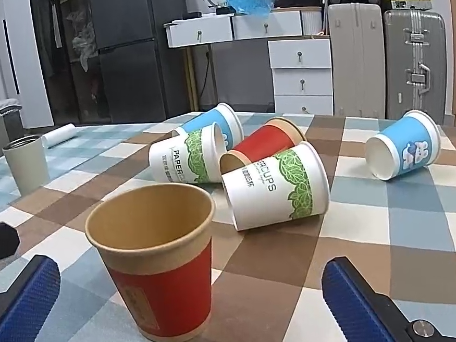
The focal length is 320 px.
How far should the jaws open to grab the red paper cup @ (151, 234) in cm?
Approx. 6.2 cm
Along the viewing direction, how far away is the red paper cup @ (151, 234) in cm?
Approx. 22.7 cm
